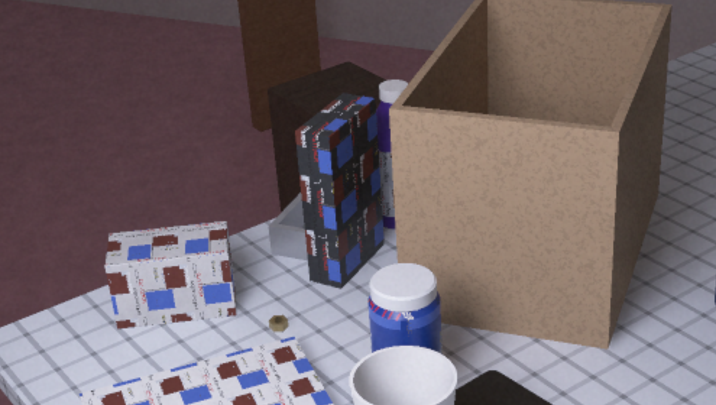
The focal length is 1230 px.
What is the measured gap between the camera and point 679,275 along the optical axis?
121.3 centimetres

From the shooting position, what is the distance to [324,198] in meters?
1.185

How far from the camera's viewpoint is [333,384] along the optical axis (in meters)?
1.097

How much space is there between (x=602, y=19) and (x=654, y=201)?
0.680 feet

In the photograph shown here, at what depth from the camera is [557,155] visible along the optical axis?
1.038m

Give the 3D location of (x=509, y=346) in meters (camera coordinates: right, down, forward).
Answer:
(0.140, 0.132, 1.129)

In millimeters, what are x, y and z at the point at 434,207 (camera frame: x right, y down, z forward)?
(69, 5, 1107)

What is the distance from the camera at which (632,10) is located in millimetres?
1258

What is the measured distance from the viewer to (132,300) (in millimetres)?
1180

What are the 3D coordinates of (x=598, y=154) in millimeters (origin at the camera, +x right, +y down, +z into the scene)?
(200, -40, 1024)

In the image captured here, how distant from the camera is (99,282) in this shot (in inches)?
113.60

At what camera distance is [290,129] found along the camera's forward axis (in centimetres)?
292.9

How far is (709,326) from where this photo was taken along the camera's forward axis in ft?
3.729
